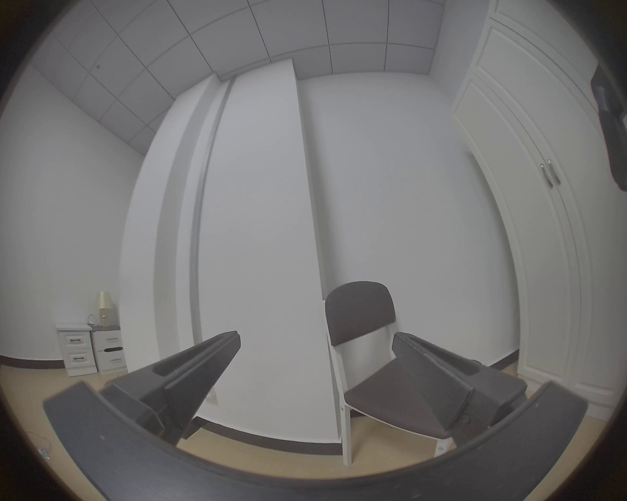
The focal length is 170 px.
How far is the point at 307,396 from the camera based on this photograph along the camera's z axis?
0.548m

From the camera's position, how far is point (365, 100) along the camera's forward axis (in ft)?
3.672

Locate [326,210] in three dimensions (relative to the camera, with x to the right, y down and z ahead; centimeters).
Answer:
(7.5, -23.8, 98.7)

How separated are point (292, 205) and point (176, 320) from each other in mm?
837

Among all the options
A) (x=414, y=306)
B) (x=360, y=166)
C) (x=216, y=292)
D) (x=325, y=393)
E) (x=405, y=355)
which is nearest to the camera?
(x=405, y=355)

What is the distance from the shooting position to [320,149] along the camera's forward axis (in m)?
1.078

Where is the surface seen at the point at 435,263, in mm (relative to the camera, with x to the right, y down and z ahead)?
(683, 73, 823)

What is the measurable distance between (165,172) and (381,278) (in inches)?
53.49

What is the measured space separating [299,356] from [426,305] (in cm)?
70.6

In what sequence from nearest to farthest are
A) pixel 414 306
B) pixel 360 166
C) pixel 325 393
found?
1. pixel 325 393
2. pixel 414 306
3. pixel 360 166

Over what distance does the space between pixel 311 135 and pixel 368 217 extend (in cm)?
77.3

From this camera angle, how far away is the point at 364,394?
0.421 metres

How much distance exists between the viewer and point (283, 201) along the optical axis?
0.722m

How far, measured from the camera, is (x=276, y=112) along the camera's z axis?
857 millimetres

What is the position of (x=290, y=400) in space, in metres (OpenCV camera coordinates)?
(-0.094, 0.623, 0.554)

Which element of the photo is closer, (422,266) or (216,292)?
(216,292)

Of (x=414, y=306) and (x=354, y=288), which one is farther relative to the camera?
(x=414, y=306)

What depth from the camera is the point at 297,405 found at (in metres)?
0.545

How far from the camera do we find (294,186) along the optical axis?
72.8cm

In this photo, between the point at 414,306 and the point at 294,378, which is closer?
the point at 294,378

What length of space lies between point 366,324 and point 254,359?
1.583ft

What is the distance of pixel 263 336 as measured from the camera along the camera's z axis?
0.629 meters

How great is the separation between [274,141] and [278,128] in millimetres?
114
